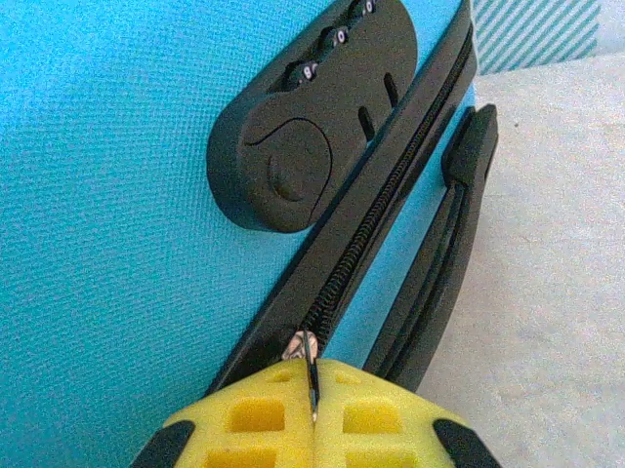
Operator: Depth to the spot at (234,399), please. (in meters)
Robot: 0.072
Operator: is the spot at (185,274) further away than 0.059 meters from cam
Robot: Yes.
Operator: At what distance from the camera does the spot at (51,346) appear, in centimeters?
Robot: 7.0
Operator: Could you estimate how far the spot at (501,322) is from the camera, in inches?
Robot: 7.7
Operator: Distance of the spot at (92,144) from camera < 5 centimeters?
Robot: No.
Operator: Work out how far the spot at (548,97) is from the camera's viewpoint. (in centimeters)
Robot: 29.3
